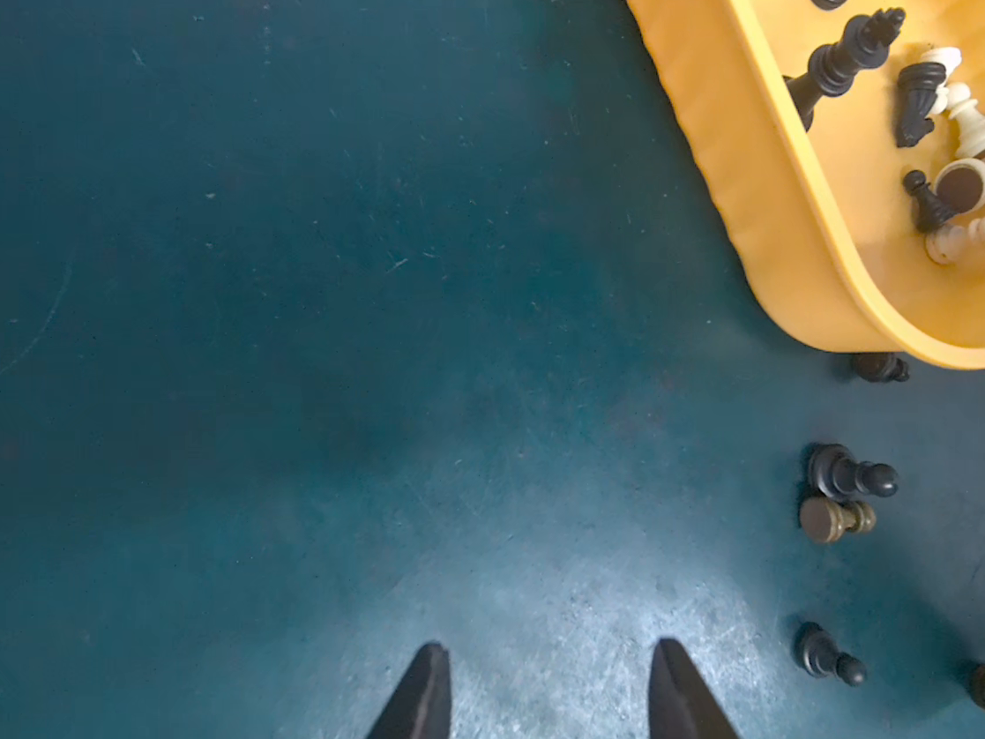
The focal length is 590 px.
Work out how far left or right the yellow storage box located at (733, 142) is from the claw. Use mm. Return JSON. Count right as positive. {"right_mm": 63}
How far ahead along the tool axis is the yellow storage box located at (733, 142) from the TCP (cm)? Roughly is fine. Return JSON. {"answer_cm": 15}
